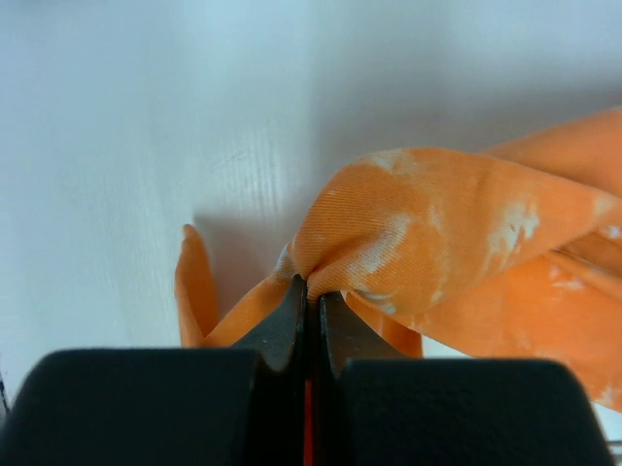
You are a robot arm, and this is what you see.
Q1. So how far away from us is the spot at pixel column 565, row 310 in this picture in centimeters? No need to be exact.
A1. 26 centimetres

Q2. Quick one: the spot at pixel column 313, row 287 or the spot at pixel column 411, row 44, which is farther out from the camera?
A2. the spot at pixel column 411, row 44

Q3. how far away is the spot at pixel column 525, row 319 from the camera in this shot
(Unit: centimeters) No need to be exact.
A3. 26 centimetres

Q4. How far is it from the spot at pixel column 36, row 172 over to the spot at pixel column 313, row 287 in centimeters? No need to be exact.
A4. 29 centimetres

